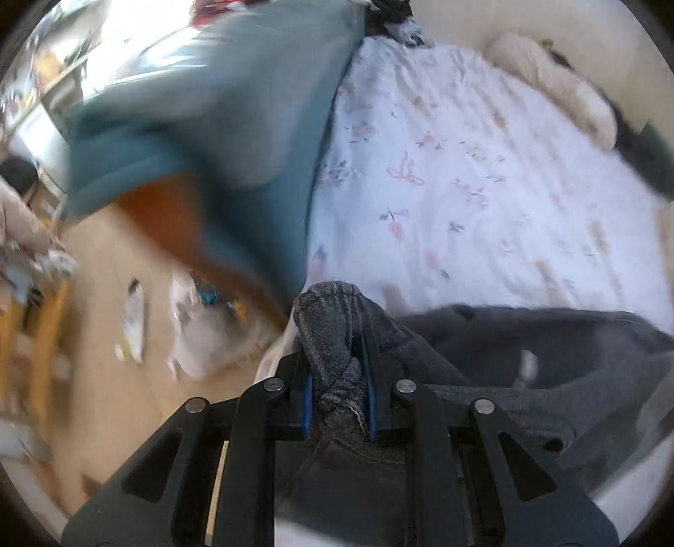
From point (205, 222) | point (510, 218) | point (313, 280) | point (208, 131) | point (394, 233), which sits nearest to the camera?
point (208, 131)

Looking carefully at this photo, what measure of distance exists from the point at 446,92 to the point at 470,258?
0.431m

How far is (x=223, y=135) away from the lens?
0.281 feet

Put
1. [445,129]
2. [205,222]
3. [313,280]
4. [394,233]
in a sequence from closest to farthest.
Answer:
1. [205,222]
2. [313,280]
3. [394,233]
4. [445,129]

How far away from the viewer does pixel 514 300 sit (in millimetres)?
235

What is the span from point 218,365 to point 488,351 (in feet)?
2.085

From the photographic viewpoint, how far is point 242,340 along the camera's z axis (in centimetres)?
61.8

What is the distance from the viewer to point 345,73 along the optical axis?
0.452 meters

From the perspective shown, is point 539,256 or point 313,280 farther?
point 539,256

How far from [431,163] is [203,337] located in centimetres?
62.0

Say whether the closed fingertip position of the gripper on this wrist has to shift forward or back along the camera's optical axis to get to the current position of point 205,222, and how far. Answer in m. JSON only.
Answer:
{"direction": "back", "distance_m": 0.028}

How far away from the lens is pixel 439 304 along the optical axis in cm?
23.2

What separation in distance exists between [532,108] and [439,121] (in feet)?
1.406

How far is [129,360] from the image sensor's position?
64.3 centimetres

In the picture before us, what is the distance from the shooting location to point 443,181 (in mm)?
292

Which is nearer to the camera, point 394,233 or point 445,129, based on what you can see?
point 394,233

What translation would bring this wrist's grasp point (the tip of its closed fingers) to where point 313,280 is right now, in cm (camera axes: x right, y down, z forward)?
(-2.1, -2.6, 8.9)

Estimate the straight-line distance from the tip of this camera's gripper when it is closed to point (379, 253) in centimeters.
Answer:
12.4

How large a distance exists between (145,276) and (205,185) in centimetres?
95.9

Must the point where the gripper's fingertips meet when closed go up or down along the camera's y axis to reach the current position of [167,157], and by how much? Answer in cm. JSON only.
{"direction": "up", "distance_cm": 7.2}

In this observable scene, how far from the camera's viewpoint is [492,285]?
0.240m

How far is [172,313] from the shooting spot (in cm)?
61.8

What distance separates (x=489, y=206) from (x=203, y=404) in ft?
1.122

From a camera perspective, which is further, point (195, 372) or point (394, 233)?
point (195, 372)

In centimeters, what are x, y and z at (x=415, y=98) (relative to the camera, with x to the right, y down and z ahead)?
(14.7, -32.4, 40.0)

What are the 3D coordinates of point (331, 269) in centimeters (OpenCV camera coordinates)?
(-0.5, 0.0, 22.5)

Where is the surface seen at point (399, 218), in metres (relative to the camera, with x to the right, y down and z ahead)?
(0.062, -0.052, 0.256)
